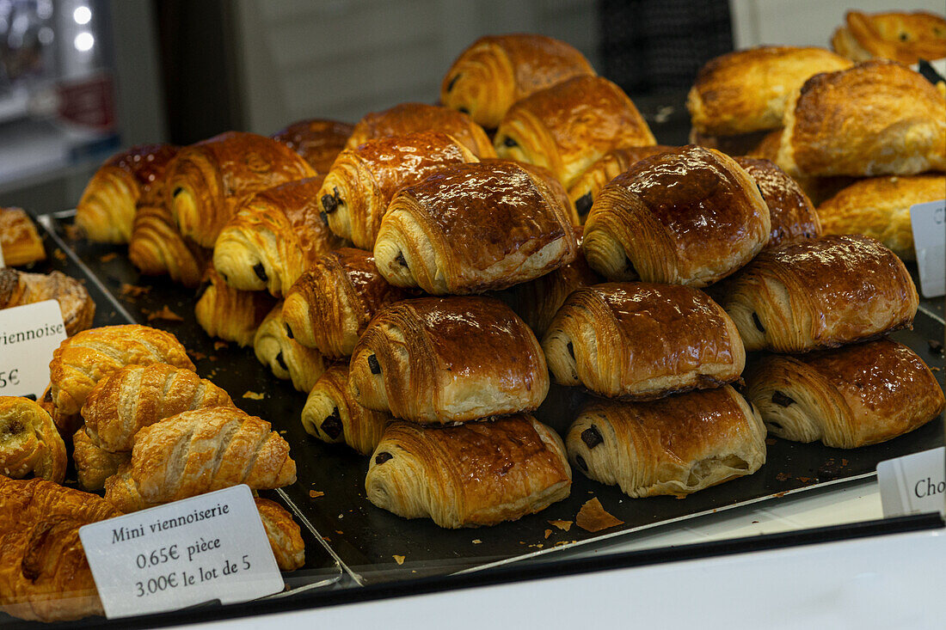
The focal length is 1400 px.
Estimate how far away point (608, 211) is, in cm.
84.5
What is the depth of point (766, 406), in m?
0.861
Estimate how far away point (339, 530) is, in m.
0.772
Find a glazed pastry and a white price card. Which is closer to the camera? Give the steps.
Glazed pastry: at (469, 472), depth ≈ 76.4 cm
White price card: at (182, 554), depth ≈ 66.7 cm
Depths: 66.7 < 76.4
Closer to the camera: white price card
